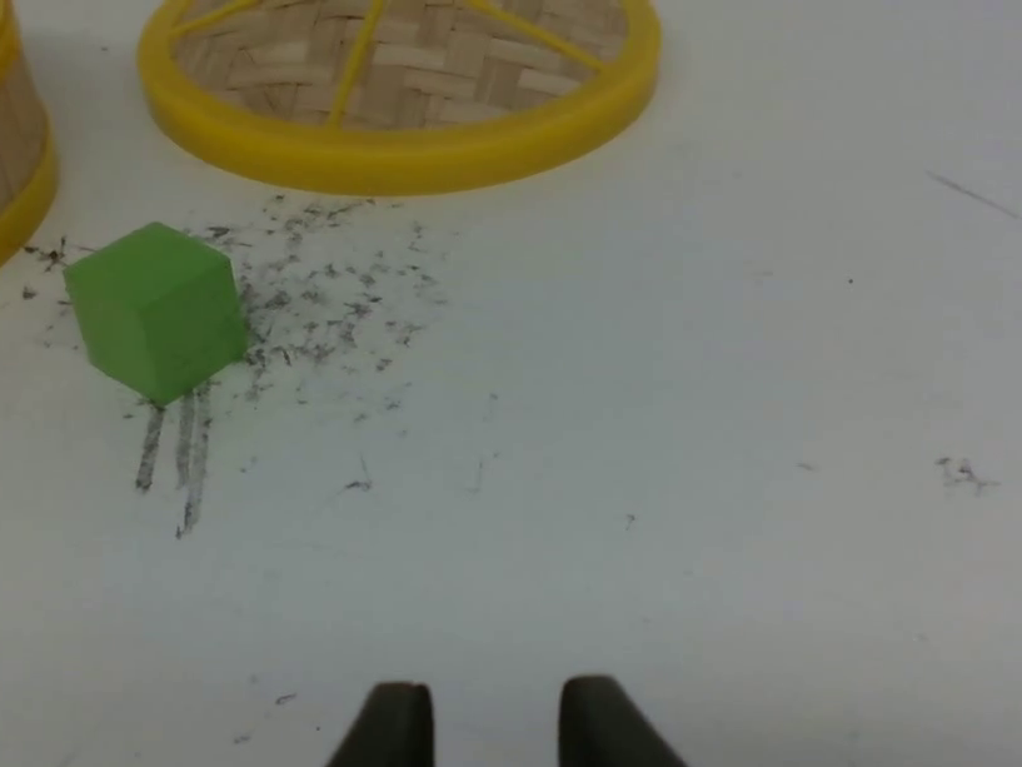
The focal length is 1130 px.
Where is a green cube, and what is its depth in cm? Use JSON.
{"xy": [153, 292], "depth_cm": 31.8}
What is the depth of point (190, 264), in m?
0.33
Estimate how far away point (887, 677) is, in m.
0.26
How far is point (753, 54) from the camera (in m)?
0.49
